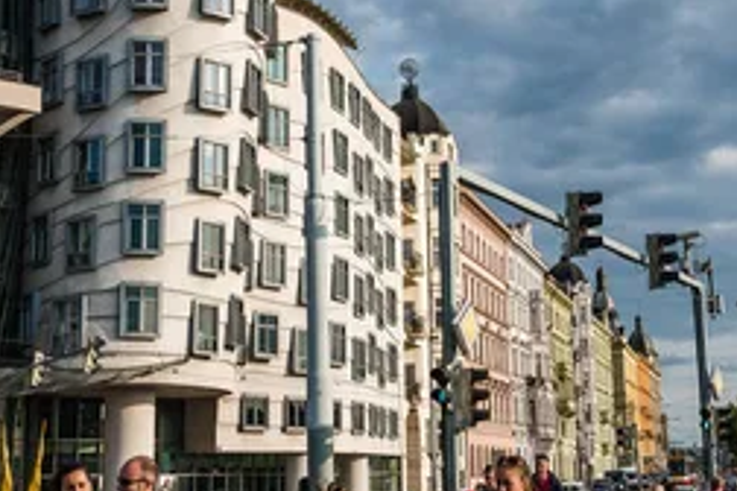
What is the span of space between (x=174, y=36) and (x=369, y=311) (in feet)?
66.1

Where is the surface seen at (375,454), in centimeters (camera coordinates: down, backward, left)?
(1016, -6370, -35)

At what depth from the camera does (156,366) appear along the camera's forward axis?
45.2 meters

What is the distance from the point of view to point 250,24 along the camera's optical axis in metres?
50.5

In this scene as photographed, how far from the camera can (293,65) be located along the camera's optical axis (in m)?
55.7

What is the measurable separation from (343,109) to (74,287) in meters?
18.3

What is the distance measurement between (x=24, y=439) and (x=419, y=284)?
108 feet

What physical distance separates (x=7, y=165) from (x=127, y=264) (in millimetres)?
7133

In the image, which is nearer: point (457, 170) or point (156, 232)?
point (457, 170)

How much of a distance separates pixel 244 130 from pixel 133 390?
35.1ft

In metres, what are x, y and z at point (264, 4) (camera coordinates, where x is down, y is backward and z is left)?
(-9.56, -51.70, 4.11)

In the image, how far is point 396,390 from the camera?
226ft

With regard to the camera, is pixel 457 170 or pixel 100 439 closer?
pixel 457 170

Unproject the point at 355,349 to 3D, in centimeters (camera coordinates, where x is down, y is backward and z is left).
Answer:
(482, -6083, 61)

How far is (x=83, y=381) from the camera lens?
4409 cm

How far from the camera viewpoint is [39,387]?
146 ft

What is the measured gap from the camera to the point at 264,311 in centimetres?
5242

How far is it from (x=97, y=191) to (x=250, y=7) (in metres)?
9.48

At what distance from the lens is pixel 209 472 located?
169 ft

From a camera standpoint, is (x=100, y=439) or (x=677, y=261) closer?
(x=677, y=261)

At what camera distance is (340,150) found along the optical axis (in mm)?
60179
